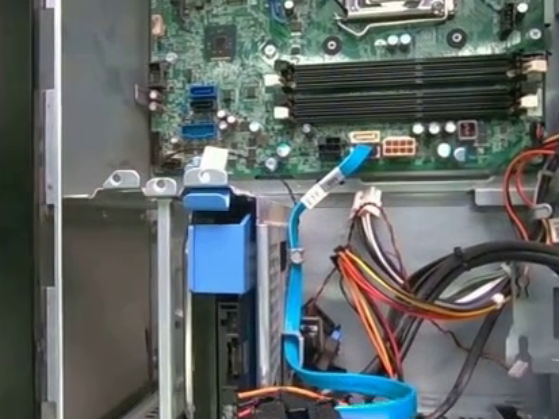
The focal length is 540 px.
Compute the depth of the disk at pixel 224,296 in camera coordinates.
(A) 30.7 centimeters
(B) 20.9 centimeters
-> (B)
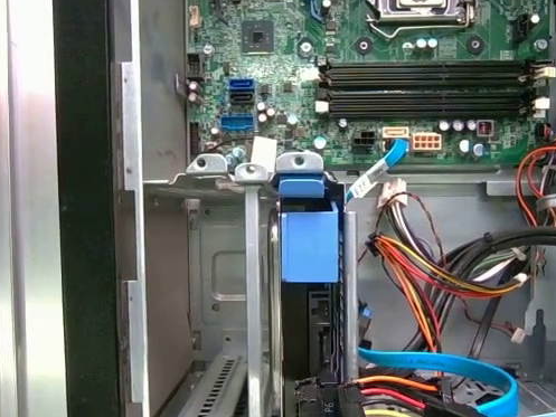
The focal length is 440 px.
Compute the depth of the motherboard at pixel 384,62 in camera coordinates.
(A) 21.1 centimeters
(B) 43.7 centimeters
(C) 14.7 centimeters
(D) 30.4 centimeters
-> (D)
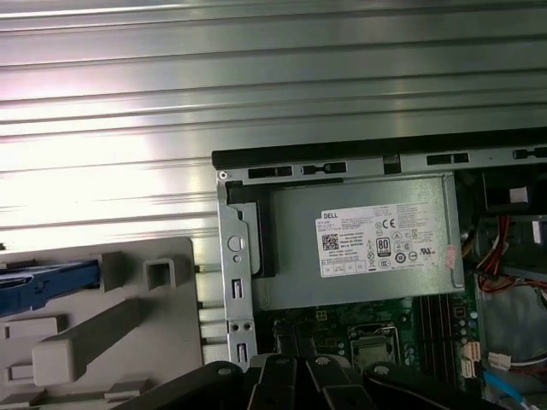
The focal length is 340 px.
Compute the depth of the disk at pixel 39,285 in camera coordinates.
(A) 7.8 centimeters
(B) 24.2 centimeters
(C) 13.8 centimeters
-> (B)
